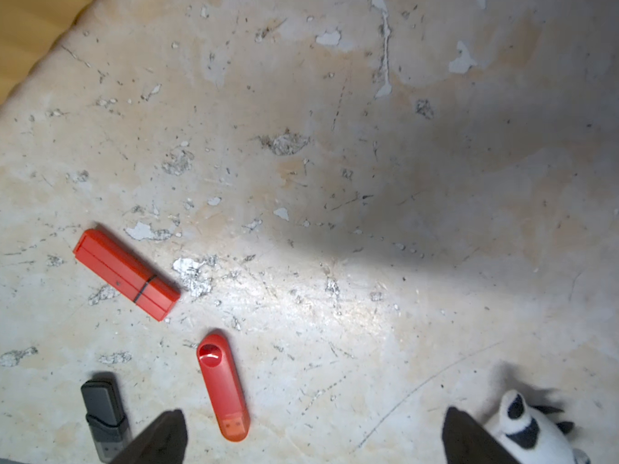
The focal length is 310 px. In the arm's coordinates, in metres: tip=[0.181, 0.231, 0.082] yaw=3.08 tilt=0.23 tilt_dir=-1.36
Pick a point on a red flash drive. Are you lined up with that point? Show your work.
Red flash drive: pixel (213, 350)
Going straight down, the gripper lands at: (319, 320)
Gap right in the picture: about -0.057 m
Gap up in the picture: about -0.017 m
Picture right, in the arm's axes = (cos(yaw), sin(yaw)) = (cos(3.08), sin(3.08)) = (-0.998, 0.062)
Picture up, in the arm's axes = (-sin(yaw), cos(yaw)) = (-0.062, -0.998)
Move = gap right * picture right + gap up * picture up = -0.057 * (-0.998, 0.062) + (-0.017) * (-0.062, -0.998) = (0.058, 0.013) m
Target = tip + move = (0.181, 0.231) + (0.058, 0.013) = (0.239, 0.244) m
Distance to move = sqrt(0.058^2 + 0.013^2) = 0.059 m
Lined up (within 0.02 m)? 0.059 >= 0.02, so no
